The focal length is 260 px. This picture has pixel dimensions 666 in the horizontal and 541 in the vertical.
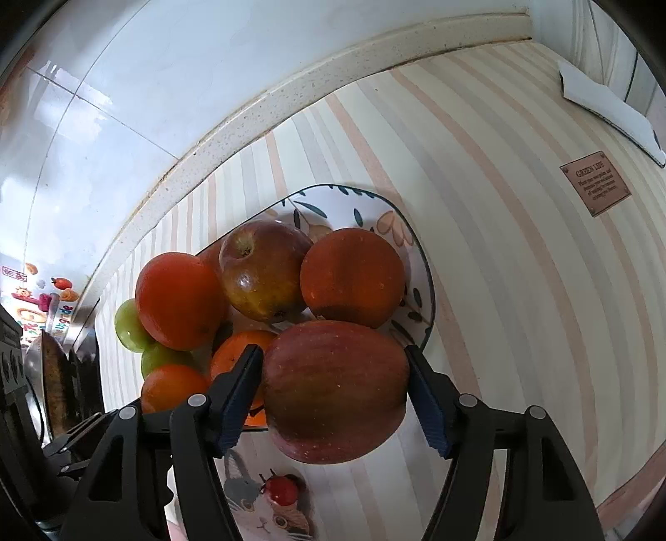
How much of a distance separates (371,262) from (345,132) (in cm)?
16.5

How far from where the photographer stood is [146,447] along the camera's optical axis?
0.175 ft

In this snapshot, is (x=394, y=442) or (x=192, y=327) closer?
(x=394, y=442)

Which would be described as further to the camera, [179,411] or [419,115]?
[419,115]

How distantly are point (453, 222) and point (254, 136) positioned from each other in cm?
25.0

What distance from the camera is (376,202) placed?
152mm

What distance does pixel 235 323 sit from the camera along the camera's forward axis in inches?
7.99

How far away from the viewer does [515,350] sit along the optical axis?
0.402ft

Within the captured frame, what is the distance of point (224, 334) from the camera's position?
205 mm

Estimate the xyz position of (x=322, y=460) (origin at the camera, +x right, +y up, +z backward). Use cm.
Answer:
(-0.3, -7.1, -8.5)

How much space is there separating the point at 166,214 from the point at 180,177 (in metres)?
0.072

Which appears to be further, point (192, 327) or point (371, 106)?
point (371, 106)

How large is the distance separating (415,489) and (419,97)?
325 millimetres

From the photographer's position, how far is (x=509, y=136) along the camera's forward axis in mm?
148

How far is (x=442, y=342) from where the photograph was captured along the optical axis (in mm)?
144

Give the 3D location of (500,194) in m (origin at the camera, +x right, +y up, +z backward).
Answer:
(0.119, 0.063, -0.146)

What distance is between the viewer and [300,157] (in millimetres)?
229
